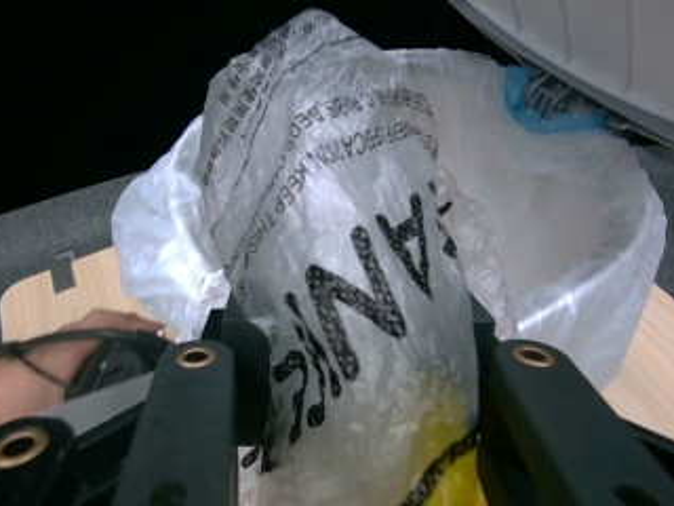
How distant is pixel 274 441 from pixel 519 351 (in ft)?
0.14

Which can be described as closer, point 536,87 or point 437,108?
point 536,87

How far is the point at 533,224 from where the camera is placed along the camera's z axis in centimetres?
27.2

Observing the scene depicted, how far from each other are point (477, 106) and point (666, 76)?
0.09 meters

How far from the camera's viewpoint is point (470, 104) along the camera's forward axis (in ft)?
0.88

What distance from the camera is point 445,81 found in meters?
0.28

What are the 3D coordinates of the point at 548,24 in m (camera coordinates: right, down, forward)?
(0.097, -0.106, 0.220)

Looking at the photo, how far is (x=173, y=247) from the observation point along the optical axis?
0.18 meters

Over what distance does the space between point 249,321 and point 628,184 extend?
199 mm

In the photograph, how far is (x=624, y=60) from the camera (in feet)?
0.64

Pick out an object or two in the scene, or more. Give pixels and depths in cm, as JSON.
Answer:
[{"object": "printed plastic wrapper", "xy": [346, 277], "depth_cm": 6.8}]

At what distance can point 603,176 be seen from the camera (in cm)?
21.9

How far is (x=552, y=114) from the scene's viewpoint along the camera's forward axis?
239 mm

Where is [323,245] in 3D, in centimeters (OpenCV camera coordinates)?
(-0.2, -0.1, 6.9)

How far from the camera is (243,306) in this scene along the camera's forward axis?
0.08 meters

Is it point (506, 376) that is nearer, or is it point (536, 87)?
point (506, 376)

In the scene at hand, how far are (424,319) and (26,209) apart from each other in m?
1.60
